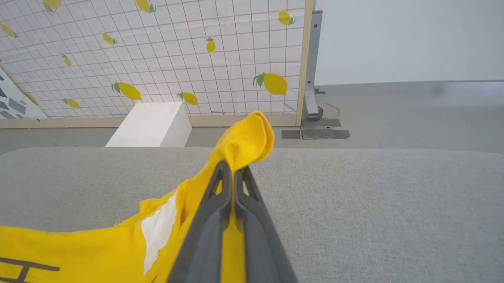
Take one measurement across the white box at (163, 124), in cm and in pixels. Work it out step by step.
Real span ≈ 27.1 cm
Edges: (120, 124), (190, 124)
Apparent span = 190 - 120 = 70 px
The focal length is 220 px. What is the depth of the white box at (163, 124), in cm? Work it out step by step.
Depth = focal length * real span / apparent span = 220 * 27.1 / 70 = 85.2 cm
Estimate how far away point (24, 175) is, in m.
0.402
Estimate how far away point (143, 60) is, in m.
0.783
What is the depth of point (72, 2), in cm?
66.6
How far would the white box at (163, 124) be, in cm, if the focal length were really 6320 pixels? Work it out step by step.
Depth = focal length * real span / apparent span = 6320 * 27.1 / 70 = 2446.7 cm
